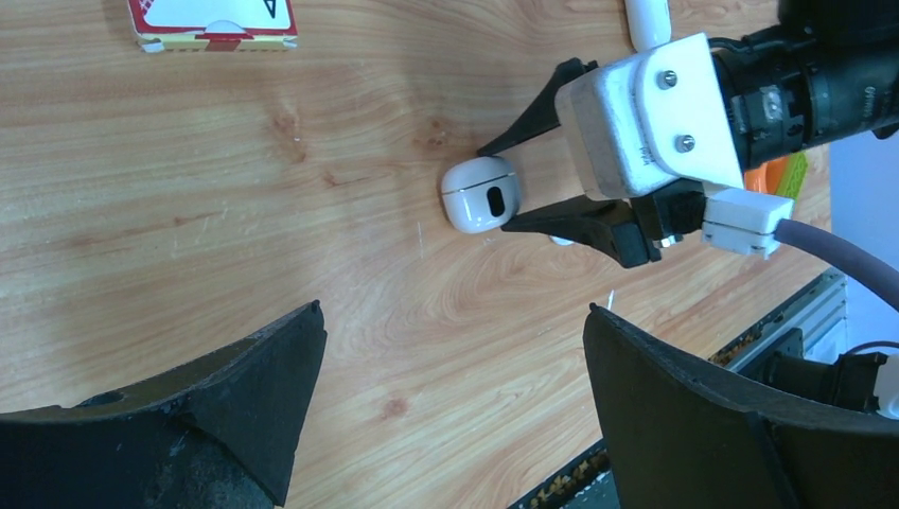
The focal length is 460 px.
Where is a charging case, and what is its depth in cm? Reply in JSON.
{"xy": [478, 188], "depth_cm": 28.4}
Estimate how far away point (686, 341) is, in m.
0.47
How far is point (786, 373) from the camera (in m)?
0.56
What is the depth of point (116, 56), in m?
0.20
